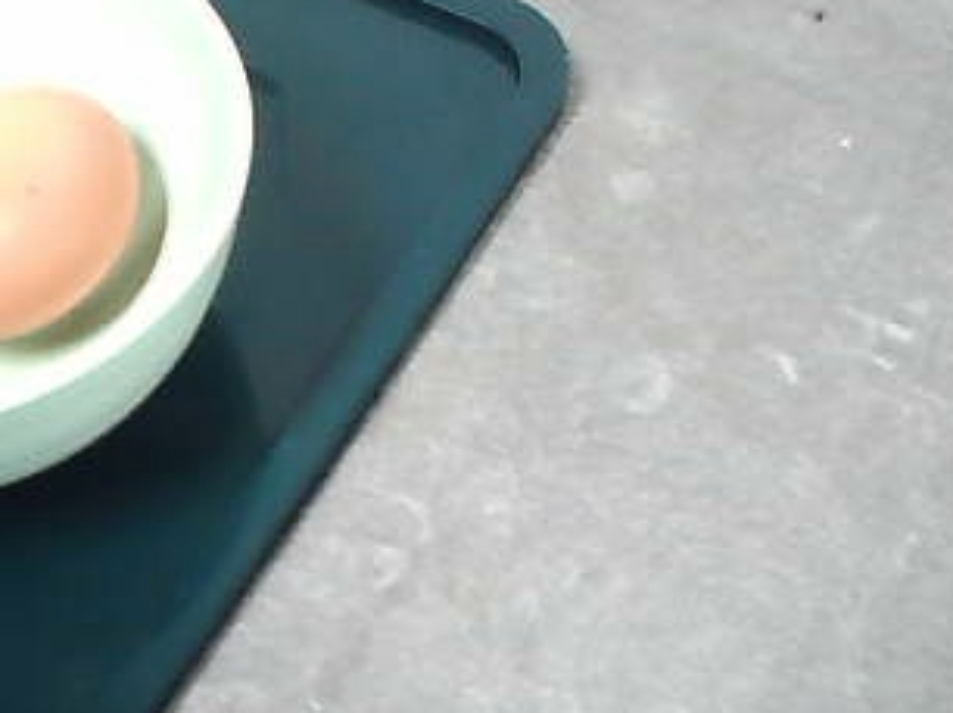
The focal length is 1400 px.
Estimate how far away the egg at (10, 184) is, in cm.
27.9
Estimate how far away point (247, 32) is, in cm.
34.3
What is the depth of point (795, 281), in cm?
31.3
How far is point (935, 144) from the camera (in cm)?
33.3
